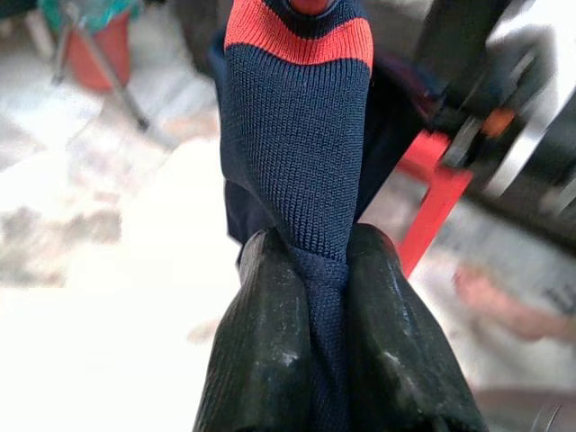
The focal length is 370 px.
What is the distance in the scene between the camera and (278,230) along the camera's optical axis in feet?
0.249

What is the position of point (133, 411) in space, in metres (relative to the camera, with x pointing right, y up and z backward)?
(-0.312, -0.386, -0.714)

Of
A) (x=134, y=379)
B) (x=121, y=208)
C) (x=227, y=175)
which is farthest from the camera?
(x=121, y=208)

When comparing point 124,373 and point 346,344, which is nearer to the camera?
point 346,344

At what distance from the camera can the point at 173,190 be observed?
1.011 metres

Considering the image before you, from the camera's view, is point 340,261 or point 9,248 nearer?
point 340,261

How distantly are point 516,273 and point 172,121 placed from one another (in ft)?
3.845

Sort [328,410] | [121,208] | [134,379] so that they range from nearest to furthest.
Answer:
[328,410]
[134,379]
[121,208]

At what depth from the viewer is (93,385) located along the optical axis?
2.375 feet

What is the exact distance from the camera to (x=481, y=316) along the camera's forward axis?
98.9cm

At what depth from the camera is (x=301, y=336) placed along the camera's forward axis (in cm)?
5.8

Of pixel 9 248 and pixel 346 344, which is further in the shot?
pixel 9 248

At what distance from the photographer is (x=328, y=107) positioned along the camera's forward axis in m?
0.076

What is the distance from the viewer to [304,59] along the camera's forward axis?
7.8cm

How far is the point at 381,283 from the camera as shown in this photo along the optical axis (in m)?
0.066

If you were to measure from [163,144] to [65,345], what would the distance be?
601mm

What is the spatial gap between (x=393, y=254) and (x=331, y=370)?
2.8 centimetres

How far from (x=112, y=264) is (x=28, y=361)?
248mm

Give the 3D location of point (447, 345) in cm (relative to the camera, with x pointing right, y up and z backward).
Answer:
(2.6, -2.1, -6.0)

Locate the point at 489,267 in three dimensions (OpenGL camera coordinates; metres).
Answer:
(0.605, -0.155, -1.102)

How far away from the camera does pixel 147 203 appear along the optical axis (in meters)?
0.972

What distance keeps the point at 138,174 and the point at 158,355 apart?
502 millimetres

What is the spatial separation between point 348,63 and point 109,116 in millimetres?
1213
